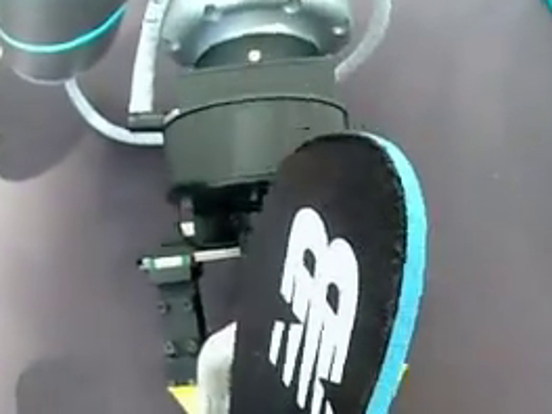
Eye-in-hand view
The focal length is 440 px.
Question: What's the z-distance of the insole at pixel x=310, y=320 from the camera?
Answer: 11.3 centimeters

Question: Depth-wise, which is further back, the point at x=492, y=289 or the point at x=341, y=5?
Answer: the point at x=492, y=289

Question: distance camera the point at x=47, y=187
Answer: 34.7 centimeters

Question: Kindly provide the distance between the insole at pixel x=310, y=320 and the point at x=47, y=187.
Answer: 31.8 centimeters

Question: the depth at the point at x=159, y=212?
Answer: 31.2 centimeters

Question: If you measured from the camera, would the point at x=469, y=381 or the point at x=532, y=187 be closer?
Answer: the point at x=469, y=381

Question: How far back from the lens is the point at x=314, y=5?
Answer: 18.3 centimeters

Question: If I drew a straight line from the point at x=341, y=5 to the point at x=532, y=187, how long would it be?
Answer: 19.2 centimeters

